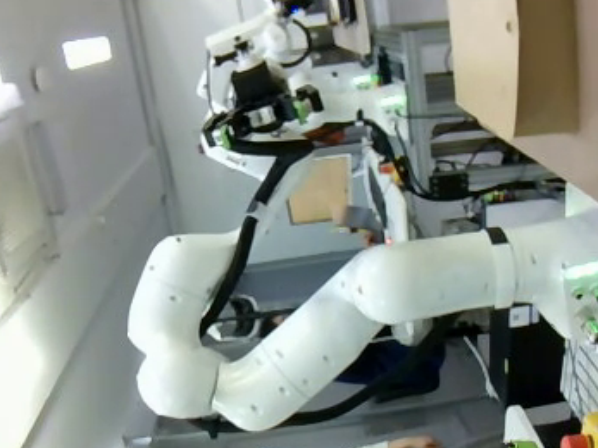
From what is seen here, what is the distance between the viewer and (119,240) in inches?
177.13

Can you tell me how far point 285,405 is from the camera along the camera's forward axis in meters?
0.857

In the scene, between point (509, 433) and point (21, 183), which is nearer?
point (509, 433)

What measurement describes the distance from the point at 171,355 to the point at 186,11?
5470mm

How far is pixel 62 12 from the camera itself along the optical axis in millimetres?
3807

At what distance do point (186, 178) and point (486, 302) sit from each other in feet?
18.190

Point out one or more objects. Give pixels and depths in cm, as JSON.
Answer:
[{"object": "box", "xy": [517, 14], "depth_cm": 57.4}]

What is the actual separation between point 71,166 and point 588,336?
11.458ft

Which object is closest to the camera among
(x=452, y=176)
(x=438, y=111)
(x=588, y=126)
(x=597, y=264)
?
(x=588, y=126)

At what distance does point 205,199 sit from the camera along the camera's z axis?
6294 millimetres

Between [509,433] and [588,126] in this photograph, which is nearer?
[588,126]

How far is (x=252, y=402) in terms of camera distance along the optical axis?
85.4 cm

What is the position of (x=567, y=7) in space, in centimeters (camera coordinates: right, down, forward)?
(27.3, -22.8, 58.0)

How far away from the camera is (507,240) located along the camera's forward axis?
0.860m

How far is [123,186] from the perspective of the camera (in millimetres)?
4628

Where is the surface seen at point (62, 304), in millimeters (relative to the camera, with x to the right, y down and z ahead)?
(-1357, 439, 3408)

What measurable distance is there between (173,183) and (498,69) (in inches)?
225.99

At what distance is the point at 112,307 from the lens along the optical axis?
4.254 m
